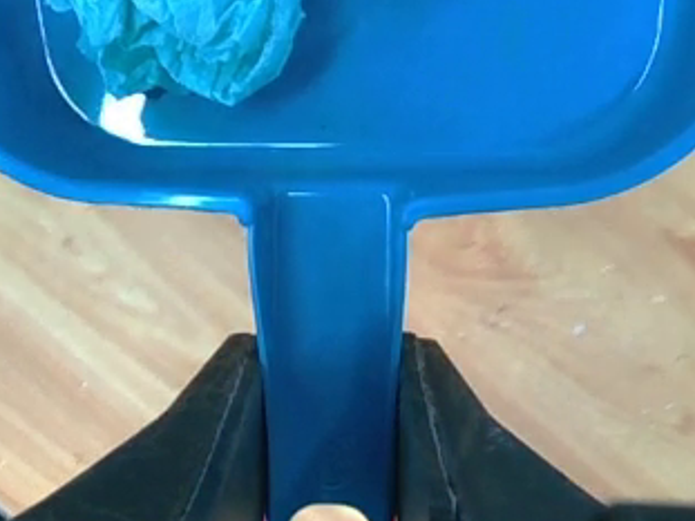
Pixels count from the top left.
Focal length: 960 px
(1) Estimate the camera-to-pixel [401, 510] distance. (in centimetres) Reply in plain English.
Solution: From where the picture was taken, pixel [401, 510] is about 12.8 centimeters away.
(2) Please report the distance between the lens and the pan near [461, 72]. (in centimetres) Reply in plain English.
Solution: The distance from the camera to the pan near [461, 72] is 14.3 centimeters.
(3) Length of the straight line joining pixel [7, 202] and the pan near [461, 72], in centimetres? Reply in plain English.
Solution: Going straight from pixel [7, 202] to the pan near [461, 72] covers 20.0 centimeters.
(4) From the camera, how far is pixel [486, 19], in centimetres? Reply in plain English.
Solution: In this image, the depth of pixel [486, 19] is roughly 14.2 centimeters.
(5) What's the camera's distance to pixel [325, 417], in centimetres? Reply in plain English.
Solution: Pixel [325, 417] sits 13.2 centimeters from the camera.
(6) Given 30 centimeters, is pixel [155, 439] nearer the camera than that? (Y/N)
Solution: Y
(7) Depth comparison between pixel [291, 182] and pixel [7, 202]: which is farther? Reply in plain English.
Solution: Of pixel [291, 182] and pixel [7, 202], the one farther from the camera is pixel [7, 202].
